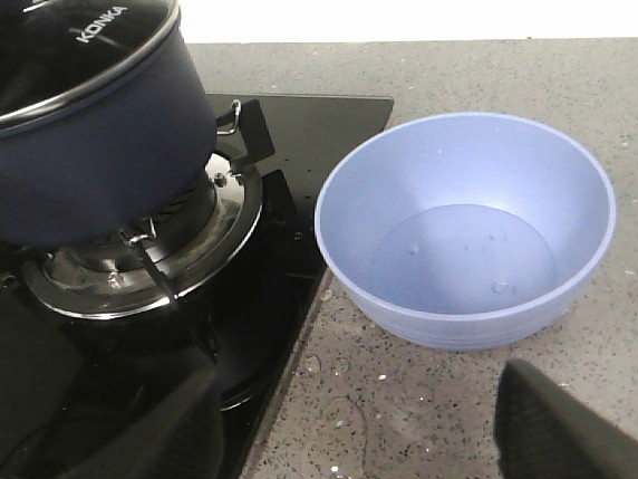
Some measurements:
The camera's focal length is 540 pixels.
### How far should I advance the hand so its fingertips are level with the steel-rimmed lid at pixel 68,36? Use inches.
about 7.7 in

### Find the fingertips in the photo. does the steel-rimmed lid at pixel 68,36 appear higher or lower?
higher

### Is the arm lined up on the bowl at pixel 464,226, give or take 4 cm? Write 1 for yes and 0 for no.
0

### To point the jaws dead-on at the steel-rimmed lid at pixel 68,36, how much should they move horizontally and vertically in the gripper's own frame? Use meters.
left by 0.142 m / up by 0.077 m

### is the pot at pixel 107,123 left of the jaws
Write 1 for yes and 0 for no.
1

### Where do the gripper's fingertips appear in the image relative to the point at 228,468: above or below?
above

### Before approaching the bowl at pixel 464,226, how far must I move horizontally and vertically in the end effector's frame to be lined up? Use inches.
right by 2.7 in / down by 1.3 in

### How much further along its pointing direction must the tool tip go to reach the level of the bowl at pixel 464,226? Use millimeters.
about 230 mm

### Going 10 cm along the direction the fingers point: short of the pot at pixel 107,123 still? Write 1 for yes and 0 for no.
1

